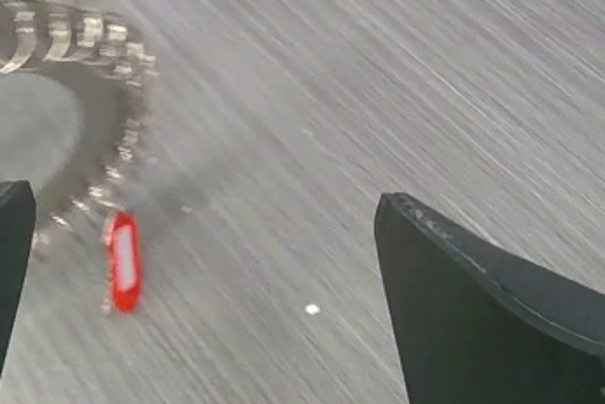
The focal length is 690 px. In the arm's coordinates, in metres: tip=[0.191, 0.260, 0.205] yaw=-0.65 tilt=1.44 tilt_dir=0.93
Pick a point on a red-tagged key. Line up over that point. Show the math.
Red-tagged key: pixel (123, 235)
Going straight down, the gripper lands at: (235, 385)
Gap right in the picture ≈ -0.053 m
Gap up in the picture ≈ 0.068 m
Picture right, in the arm's axes = (cos(yaw), sin(yaw)) = (cos(-0.65), sin(-0.65)) = (0.796, -0.605)
Picture up, in the arm's axes = (-sin(yaw), cos(yaw)) = (0.605, 0.796)
Move = gap right × picture right + gap up × picture up = -0.053 × (0.796, -0.605) + 0.068 × (0.605, 0.796) = (-0.001, 0.086) m
New position = tip + move = (0.191, 0.260) + (-0.001, 0.086) = (0.190, 0.346) m
Distance to move = √((-0.001)² + 0.086²) = 0.086 m
Already lined up (within 0.02 m)? 0.086 ≥ 0.02, so no
